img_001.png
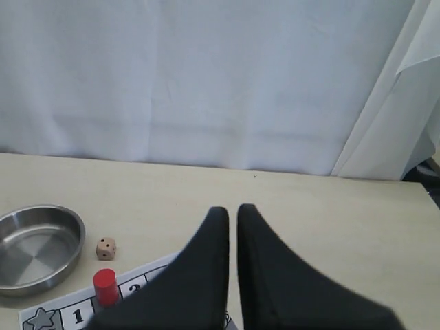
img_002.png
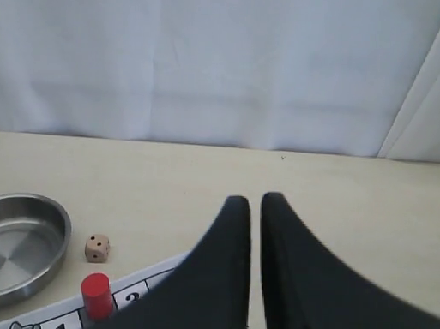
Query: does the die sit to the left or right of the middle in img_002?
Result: left
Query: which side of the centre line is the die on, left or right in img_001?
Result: left
